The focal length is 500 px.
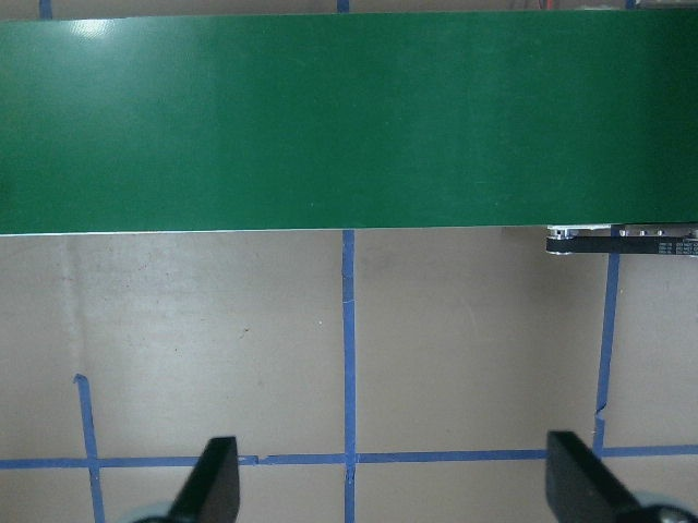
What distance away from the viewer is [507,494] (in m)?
0.493

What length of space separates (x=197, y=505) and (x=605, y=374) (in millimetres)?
455

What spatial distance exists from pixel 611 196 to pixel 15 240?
49.3cm

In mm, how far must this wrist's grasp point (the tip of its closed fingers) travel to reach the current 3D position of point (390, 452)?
348

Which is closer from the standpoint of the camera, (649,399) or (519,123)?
(519,123)

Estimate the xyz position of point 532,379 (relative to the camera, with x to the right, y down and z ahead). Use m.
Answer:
(0.166, 0.114, 0.472)

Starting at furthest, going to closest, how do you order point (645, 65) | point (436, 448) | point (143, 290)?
point (436, 448), point (143, 290), point (645, 65)

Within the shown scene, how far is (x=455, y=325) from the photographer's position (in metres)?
0.462

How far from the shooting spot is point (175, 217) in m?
0.370

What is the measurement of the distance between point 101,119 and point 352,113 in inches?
7.04

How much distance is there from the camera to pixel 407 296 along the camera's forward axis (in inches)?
17.97

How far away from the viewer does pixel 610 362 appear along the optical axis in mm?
470

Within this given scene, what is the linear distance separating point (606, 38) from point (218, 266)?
35.3 centimetres

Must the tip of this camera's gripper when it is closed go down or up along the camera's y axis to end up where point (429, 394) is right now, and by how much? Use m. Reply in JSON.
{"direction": "down", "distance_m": 0.069}

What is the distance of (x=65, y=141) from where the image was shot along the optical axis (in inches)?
14.21

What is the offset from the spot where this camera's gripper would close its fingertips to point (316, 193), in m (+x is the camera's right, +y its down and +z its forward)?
(-0.039, -0.107, 0.209)

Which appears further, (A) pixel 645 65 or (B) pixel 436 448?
(B) pixel 436 448

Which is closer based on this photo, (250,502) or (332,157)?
(332,157)

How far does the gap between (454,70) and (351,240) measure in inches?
6.49

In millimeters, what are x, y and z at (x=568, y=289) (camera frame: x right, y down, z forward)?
(193, 28, 457)

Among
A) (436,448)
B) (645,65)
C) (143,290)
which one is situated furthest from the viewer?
(436,448)

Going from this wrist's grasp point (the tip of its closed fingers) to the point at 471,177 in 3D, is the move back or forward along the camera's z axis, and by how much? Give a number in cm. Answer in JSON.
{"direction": "forward", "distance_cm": 20.8}

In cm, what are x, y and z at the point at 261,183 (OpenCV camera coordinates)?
(-6.9, -5.4, 36.7)

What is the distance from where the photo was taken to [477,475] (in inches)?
19.25

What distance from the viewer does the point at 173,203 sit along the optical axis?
1.208ft

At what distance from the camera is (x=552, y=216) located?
0.372m

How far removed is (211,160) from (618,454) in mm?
462
